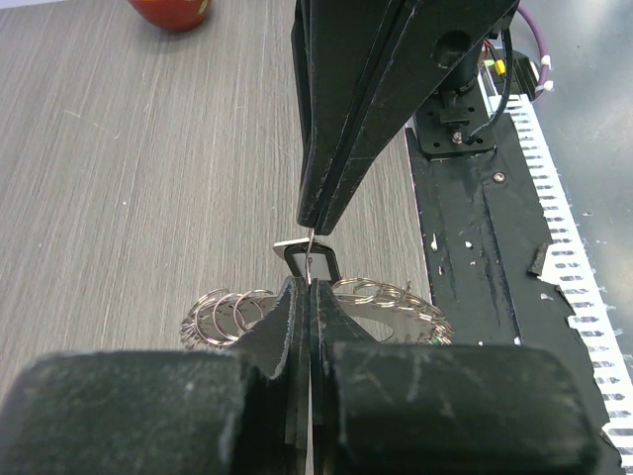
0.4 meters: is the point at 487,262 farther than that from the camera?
No
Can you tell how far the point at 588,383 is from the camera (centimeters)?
27.1 centimeters
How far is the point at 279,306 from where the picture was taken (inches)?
4.4 inches
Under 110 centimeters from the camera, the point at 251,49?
Yes
